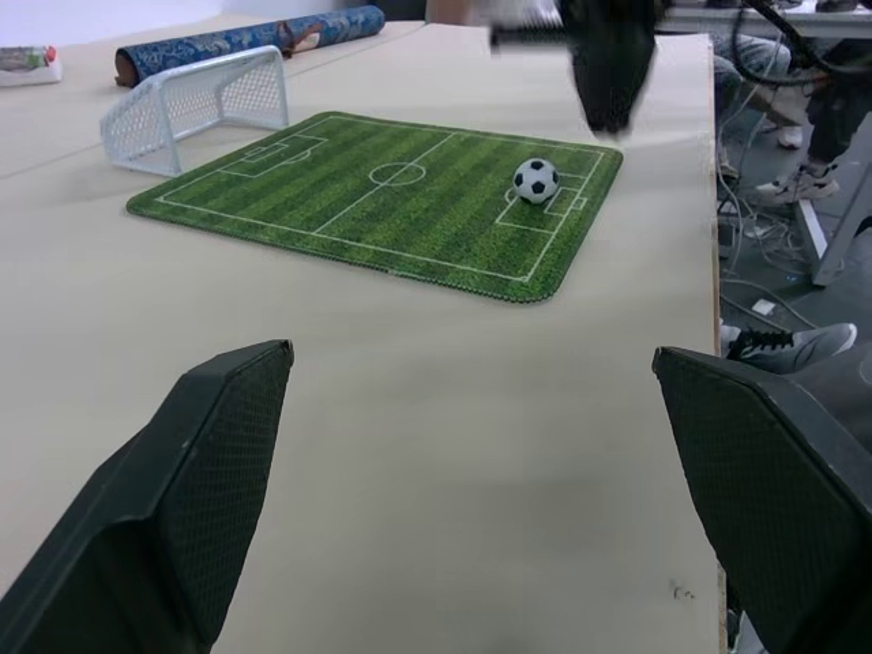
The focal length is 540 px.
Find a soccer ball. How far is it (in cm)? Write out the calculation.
Position in the image: (536, 179)
Edge pixels: (536, 158), (536, 203)
Size in the image = 203 - 158 = 45 px
Real size: about 2.4 cm
Distance = focal length * real size / size in the image = 540 * 2.4 / 45 = 28.8 cm
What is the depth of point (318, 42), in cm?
64.9
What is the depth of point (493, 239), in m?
0.250
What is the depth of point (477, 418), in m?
0.161
